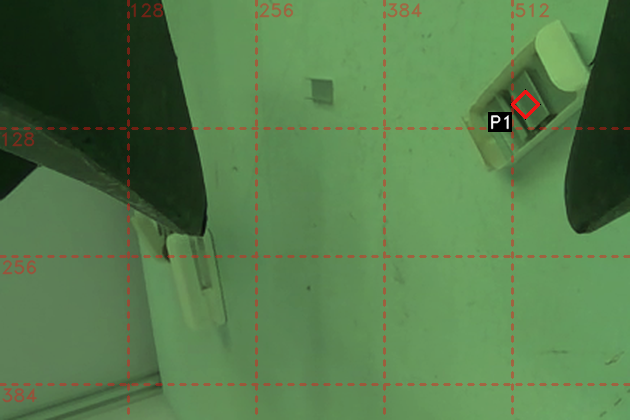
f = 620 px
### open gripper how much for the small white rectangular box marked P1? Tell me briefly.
The small white rectangular box marked P1: about 33 millimeters.

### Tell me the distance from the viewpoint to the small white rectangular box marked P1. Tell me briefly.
266 millimeters or so.

